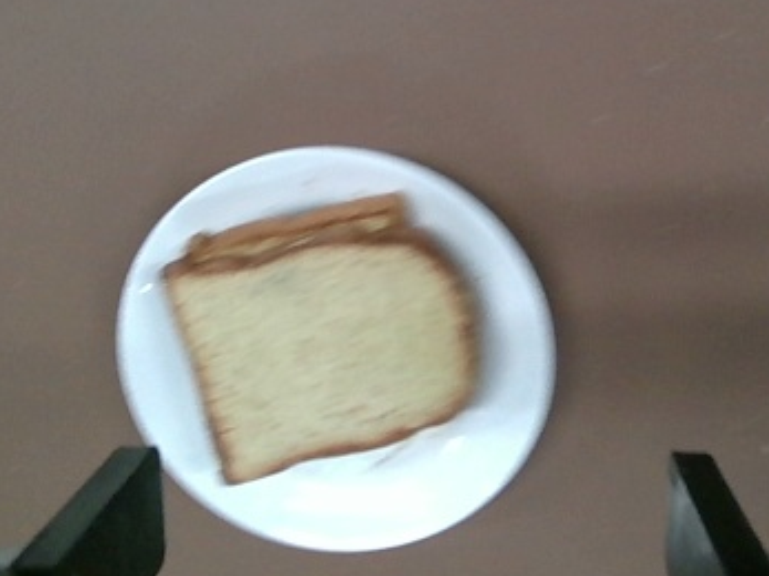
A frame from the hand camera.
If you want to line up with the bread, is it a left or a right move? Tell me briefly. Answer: For the bread, it's left.
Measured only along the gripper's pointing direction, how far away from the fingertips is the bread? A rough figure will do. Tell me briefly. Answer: 245 mm ahead.
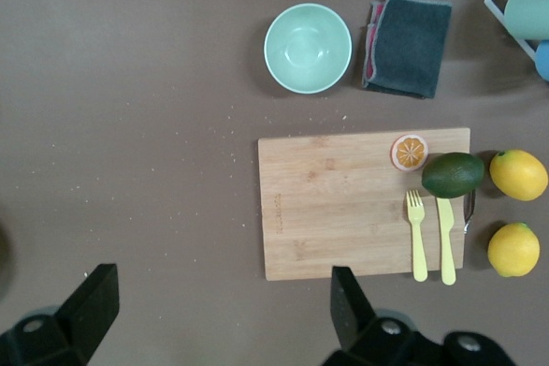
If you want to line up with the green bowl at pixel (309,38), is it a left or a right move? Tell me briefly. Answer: For the green bowl, it's right.
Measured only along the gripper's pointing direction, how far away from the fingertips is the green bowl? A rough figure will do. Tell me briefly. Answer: 383 mm ahead.
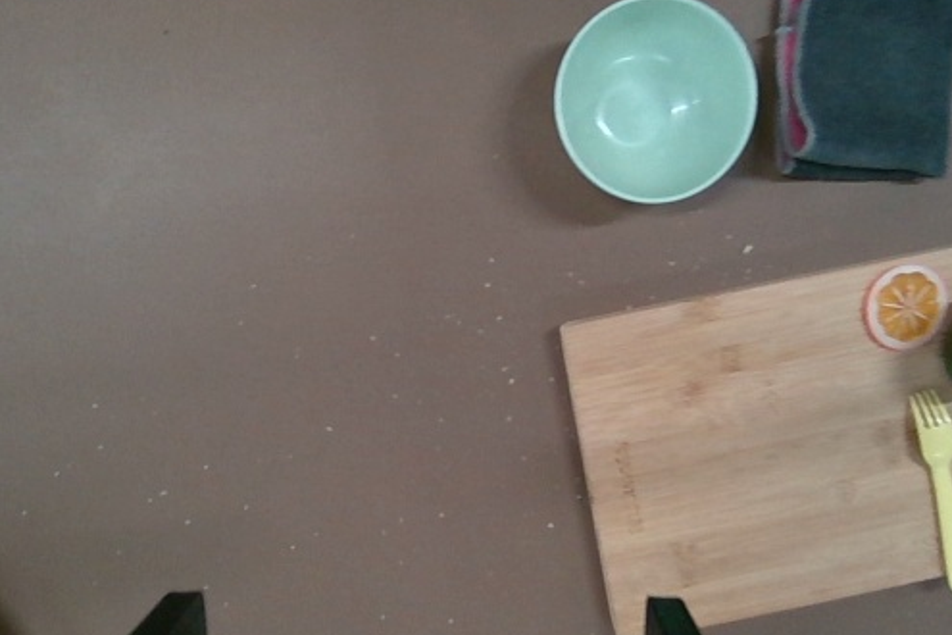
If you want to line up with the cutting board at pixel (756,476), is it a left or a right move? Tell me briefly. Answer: For the cutting board at pixel (756,476), it's right.
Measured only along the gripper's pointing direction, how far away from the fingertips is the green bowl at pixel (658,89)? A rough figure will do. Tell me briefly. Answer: 330 mm ahead.
